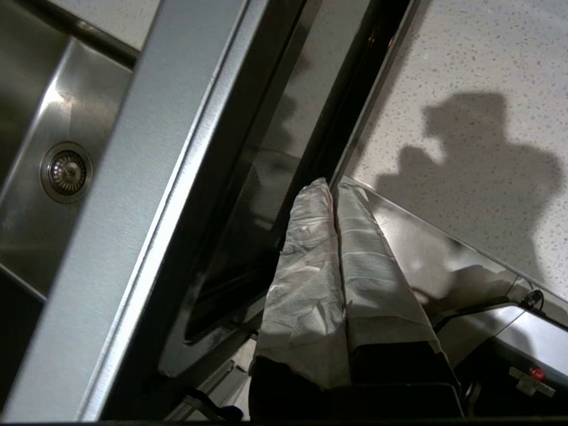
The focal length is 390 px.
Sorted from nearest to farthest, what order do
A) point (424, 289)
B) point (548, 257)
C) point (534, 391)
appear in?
point (548, 257)
point (534, 391)
point (424, 289)

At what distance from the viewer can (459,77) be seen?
0.363 meters

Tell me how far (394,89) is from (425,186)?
0.328ft

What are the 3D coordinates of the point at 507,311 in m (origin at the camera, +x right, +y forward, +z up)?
(0.557, 0.938, -0.246)

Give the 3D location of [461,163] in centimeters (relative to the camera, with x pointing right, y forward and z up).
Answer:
(17.0, 36.5, 4.8)

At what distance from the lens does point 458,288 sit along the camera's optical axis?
1.170 metres

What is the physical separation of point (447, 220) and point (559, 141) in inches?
4.74

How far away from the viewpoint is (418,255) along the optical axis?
1.193 m

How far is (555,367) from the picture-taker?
2.967ft

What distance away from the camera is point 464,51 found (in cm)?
36.2

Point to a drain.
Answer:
(66, 171)

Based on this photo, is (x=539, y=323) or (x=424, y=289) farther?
(x=424, y=289)

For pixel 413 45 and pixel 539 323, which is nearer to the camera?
pixel 413 45

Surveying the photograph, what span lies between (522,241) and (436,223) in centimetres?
7.8

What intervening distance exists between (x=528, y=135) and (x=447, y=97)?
0.080 meters

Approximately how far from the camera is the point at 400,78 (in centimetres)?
37.7

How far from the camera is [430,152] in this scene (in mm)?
371

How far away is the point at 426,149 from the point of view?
0.372 metres
